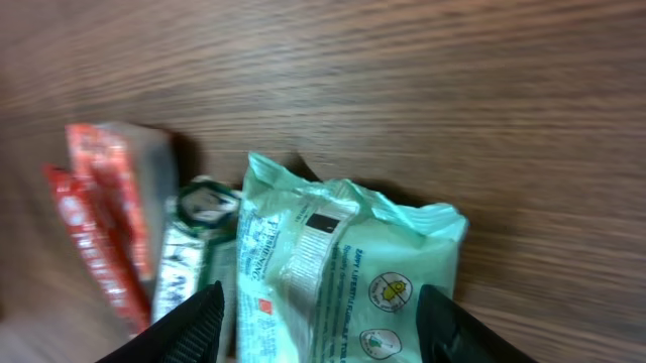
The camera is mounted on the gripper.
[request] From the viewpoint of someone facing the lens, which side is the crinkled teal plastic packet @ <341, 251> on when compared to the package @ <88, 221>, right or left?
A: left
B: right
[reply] A
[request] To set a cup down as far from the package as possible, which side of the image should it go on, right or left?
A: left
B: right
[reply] B
